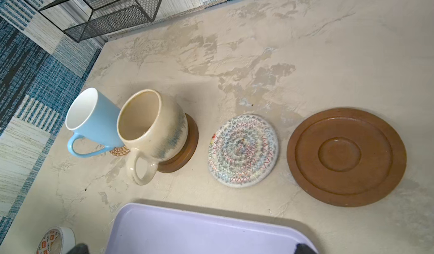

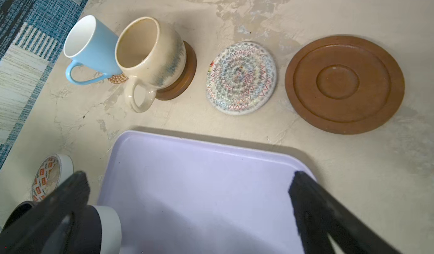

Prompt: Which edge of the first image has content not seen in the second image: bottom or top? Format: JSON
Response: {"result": "top"}

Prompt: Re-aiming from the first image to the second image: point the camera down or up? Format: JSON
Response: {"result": "down"}

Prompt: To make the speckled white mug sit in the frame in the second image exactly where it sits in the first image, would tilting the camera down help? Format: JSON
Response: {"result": "no"}

